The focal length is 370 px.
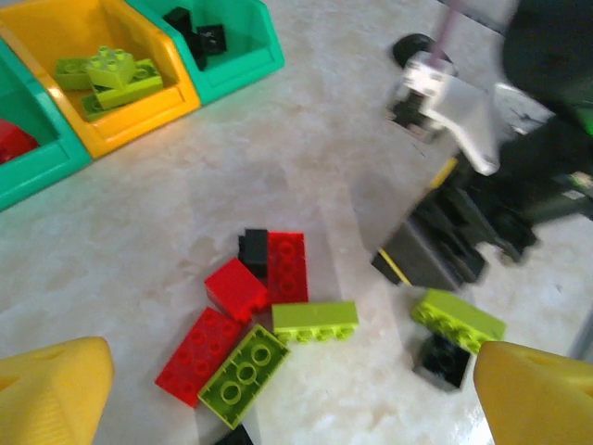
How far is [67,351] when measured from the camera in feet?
0.27

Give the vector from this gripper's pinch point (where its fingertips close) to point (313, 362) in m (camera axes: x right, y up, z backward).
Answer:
(0.017, -0.072, -0.189)

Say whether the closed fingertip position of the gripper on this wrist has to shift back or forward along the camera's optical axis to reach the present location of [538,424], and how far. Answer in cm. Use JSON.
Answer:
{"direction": "back", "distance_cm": 2.2}

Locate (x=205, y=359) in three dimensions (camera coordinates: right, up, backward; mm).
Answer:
(-60, -94, -256)

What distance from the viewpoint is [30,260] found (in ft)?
1.00

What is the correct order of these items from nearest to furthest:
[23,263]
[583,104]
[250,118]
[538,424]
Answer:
1. [538,424]
2. [583,104]
3. [23,263]
4. [250,118]

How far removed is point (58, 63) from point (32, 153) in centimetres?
15.3

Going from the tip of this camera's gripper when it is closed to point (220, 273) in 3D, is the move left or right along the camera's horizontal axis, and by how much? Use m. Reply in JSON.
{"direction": "left", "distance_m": 0.055}

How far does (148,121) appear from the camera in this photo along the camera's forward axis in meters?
0.35

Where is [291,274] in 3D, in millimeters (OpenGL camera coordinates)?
(1, -40, -298)

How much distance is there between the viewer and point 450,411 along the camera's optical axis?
0.27 metres

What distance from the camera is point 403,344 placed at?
0.972ft

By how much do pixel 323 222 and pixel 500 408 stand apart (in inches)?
10.75

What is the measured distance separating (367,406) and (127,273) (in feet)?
0.72

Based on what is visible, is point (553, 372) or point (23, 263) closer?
point (553, 372)

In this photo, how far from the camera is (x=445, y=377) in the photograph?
26.4 cm

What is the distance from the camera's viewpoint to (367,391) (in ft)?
0.90

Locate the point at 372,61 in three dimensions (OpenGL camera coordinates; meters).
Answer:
(0.114, 0.226, -0.501)

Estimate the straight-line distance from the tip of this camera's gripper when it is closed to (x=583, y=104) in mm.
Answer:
131

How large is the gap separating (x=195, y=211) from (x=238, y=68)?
17.2 cm

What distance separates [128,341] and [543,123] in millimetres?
311

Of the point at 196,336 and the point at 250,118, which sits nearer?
the point at 196,336

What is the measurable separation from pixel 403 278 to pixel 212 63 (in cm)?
36.0

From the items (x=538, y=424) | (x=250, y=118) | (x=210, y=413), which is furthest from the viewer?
(x=250, y=118)

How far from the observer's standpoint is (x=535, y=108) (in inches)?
16.91

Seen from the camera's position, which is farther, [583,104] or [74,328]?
[74,328]

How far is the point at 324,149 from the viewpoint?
0.40 meters
